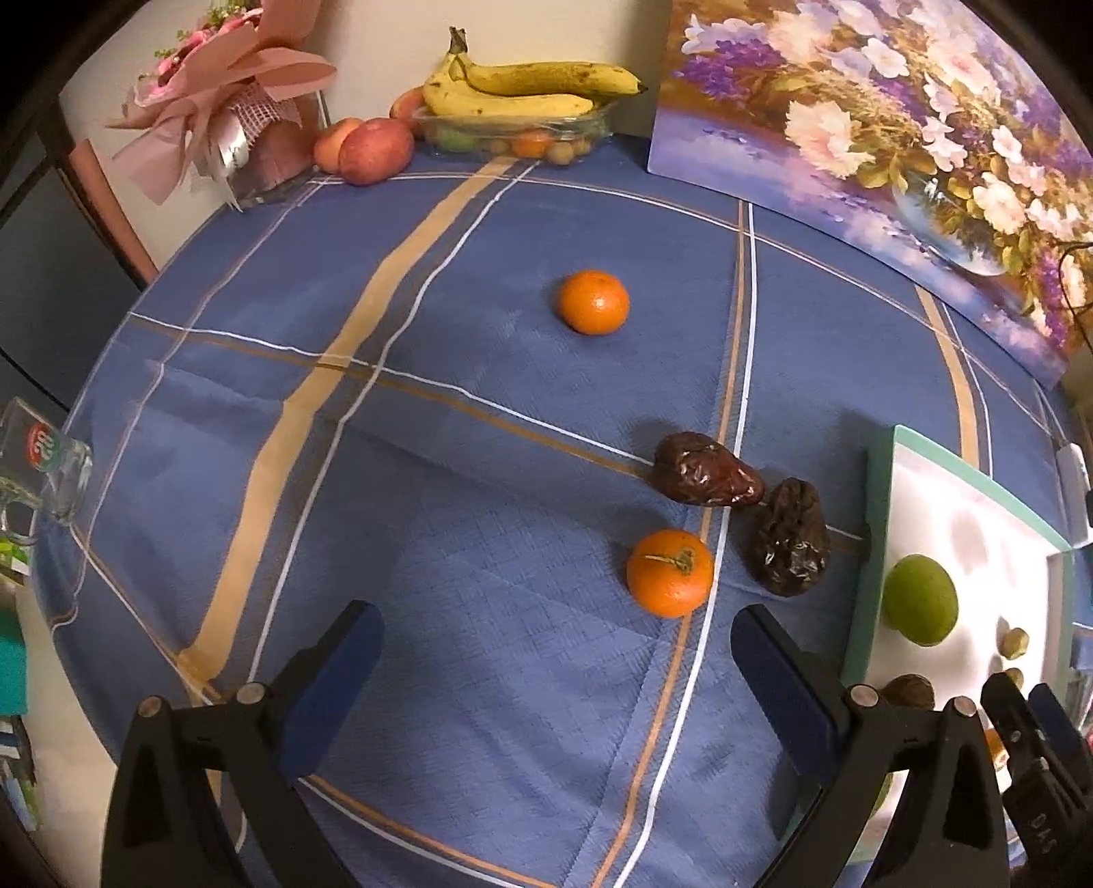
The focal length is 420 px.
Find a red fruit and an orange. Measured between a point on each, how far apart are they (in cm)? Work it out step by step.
Red fruit: at (377, 149), depth ≈ 27.2 cm
Orange: at (669, 568), depth ≈ 15.0 cm
Offset in the image plane ≈ 39.5 cm
Depth offset = 27.2 - 15.0 = 12.2 cm
Straight-line distance = √(offset in the image plane² + depth offset²) = √(39.5² + 12.2²) = 41.3 cm
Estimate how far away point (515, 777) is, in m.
0.14
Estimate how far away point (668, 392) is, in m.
0.21
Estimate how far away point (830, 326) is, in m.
0.23
